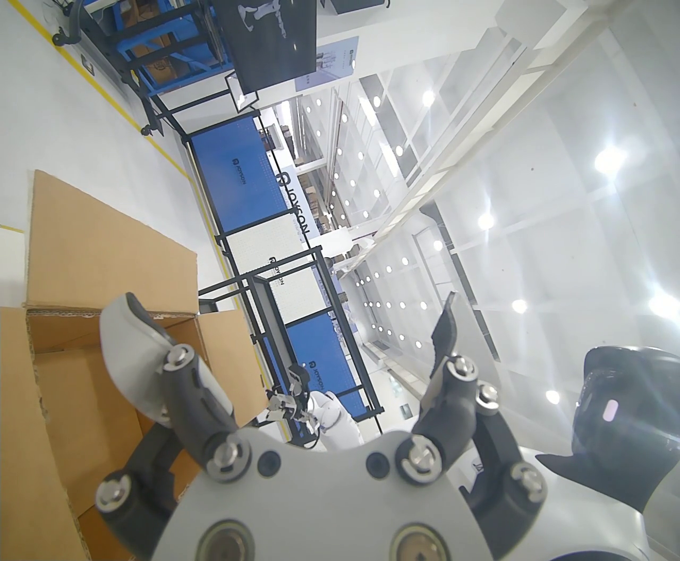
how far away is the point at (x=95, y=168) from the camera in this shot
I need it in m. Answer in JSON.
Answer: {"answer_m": 1.47}
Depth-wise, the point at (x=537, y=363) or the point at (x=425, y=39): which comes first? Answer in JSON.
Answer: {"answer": "point at (x=425, y=39)"}
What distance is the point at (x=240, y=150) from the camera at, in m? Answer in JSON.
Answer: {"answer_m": 3.37}
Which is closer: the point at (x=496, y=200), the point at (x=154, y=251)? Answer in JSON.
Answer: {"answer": "point at (x=154, y=251)"}
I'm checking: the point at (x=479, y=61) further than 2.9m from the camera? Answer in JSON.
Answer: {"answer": true}
